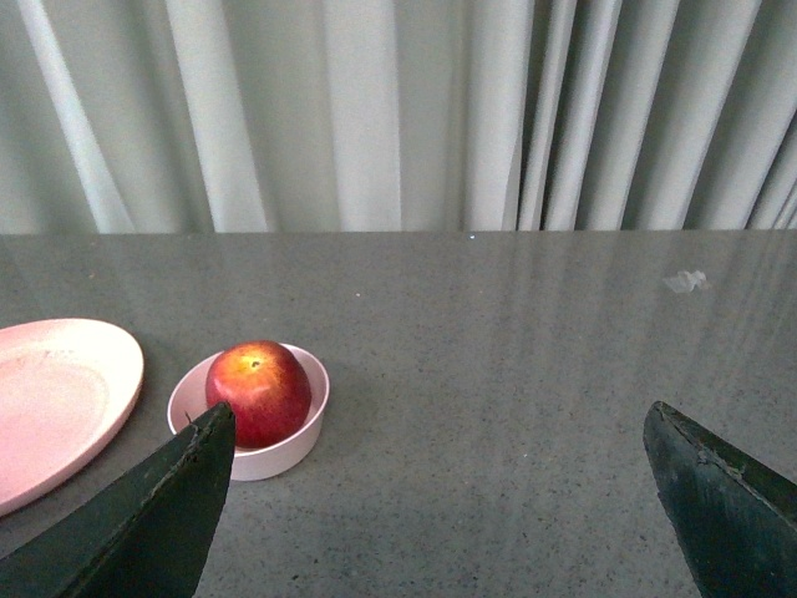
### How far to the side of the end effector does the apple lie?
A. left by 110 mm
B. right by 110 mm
A. left by 110 mm

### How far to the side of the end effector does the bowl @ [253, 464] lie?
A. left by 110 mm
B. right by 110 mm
A. left by 110 mm

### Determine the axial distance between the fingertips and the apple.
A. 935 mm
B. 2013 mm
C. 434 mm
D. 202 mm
D. 202 mm

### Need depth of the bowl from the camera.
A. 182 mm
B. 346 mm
B. 346 mm

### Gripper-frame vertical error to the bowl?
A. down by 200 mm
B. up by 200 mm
A. down by 200 mm

